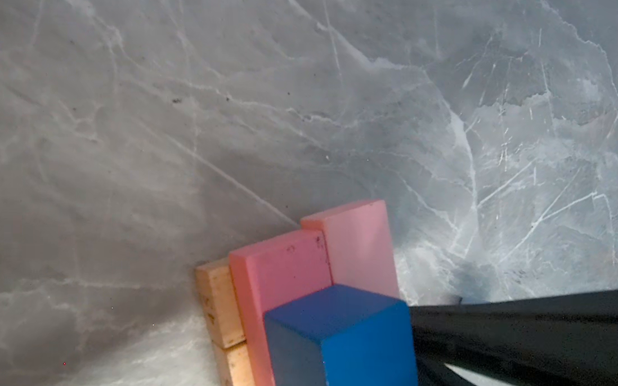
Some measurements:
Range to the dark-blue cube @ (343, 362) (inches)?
Close to 3.4in.

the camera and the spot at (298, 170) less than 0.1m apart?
No.

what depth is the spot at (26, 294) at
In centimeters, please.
It's 10.2cm away.

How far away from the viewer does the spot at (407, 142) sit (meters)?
I'd say 0.190m.

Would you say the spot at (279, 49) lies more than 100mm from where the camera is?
Yes.

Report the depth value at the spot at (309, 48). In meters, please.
Roughly 0.160m from the viewpoint.

